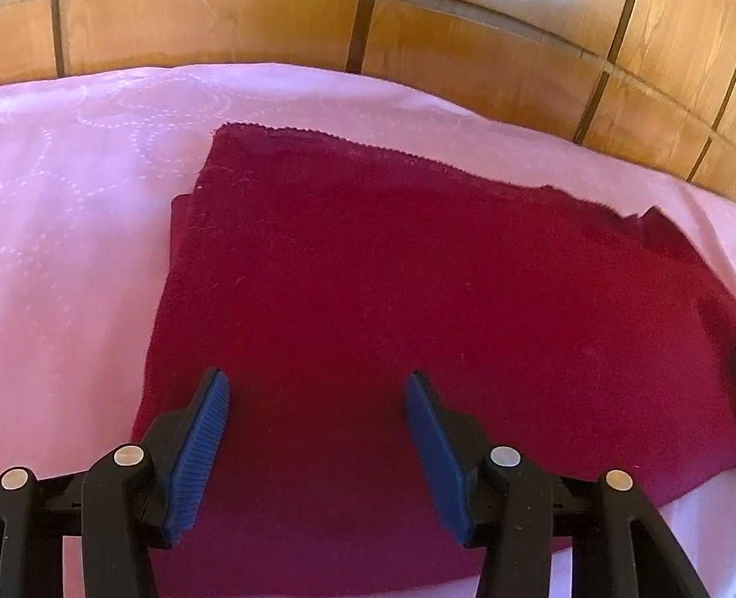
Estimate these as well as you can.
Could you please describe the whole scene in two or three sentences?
A piece of dark red fabric, which looks folded, lies on a pink cloth with a faint stitched pattern. Wooden panels with dark gaps between them run along the back. Two black gripper fingers with blue ridged pads reach in from the bottom of the photo.
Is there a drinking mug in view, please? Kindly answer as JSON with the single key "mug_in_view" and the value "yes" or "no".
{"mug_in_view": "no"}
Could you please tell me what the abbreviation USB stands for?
Universal Serial Bus
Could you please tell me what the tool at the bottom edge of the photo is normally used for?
Gripping and picking up objects
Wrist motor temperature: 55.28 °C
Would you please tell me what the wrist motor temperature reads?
The wrist motor temperature reads 55.28 °C.
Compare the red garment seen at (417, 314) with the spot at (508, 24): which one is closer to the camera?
The red garment seen at (417, 314) is closest.
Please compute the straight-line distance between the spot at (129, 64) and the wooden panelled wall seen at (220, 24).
12.7 cm or so.
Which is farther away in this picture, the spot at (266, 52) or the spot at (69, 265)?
the spot at (266, 52)
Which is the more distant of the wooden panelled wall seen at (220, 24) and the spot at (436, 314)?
The wooden panelled wall seen at (220, 24) lies farther out.
